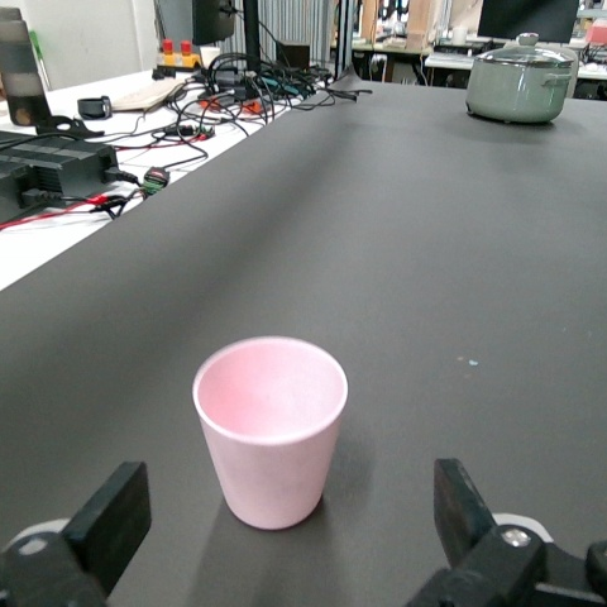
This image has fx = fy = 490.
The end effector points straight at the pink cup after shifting 2.2cm left and 0.2cm up.
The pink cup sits 28.3cm from the camera.
